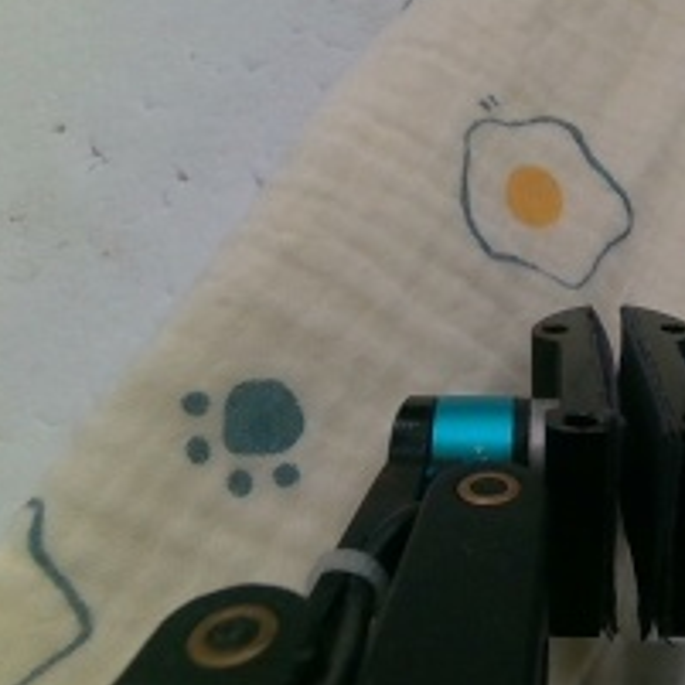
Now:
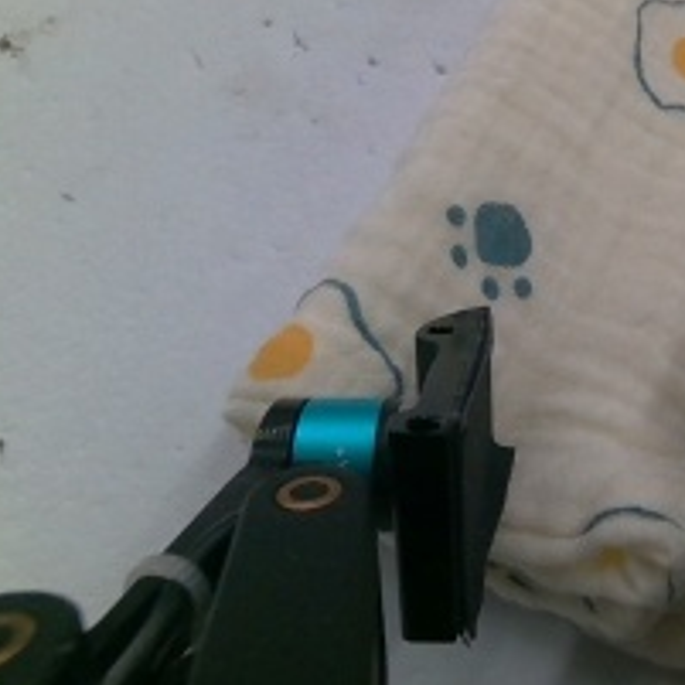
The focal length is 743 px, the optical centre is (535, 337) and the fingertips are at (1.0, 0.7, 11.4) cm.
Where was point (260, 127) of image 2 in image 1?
[39, 263]
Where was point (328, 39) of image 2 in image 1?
[132, 148]
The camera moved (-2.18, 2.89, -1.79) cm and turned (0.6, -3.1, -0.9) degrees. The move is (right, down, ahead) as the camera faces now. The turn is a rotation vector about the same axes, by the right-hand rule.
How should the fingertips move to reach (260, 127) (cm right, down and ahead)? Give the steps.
In image 1: (39, 263)
Lens distortion: small
Corrected for the turn = (39, 263) rotated by (-0.6, 3.1, 0.9) degrees = (97, 266)
Parallax in x = 97 - 260 = -163 px
Pixels from centre = 97 - 535 = -438 px
Depth = (focal length * move right - pixels from centre * move ahead) / parallax = (743 * (-2.18) - (-438) * (-1.79)) / (-163) = (-1619.74 - 784.02) / (-163) = -2403.76 / (-163) = 14.7 cm
Right of the camera = (x - centre x) * depth / focal length = (260 - 535) * 14.7 / 743 = -5.4 cm
Down from the camera = (y - centre y) * depth / focal length = (127 - 337) * 14.7 / 743 = -4.2 cm
From the fingertips = (right, down, depth) - fingertips = (-5.4, -4.2, 14.7) - (1.0, 0.7, 11.4) = (-6.4, -4.9, 3.3) cm
Between the fingers? no
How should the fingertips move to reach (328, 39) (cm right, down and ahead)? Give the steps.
In image 1: (132, 148)
Lens distortion: small
Corrected for the turn = (132, 148) rotated by (-0.6, 3.1, 0.9) degrees = (186, 155)
Parallax in x = 186 - 328 = -142 px
Pixels from centre = 186 - 535 = -349 px
Depth = (focal length * move right - pixels from centre * move ahead) / parallax = (743 * (-2.18) - (-349) * (-1.79)) / (-142) = (-1619.74 - 624.71) / (-142) = -2244.45 / (-142) = 15.8 cm
Right of the camera = (x - centre x) * depth / focal length = (328 - 535) * 15.8 / 743 = -4.4 cm
Down from the camera = (y - centre y) * depth / focal length = (39 - 337) * 15.8 / 743 = -6.3 cm
From the fingertips = (right, down, depth) - fingertips = (-4.4, -6.3, 15.8) - (1.0, 0.7, 11.4) = (-5.4, -7.0, 4.4) cm
Between the fingers? no
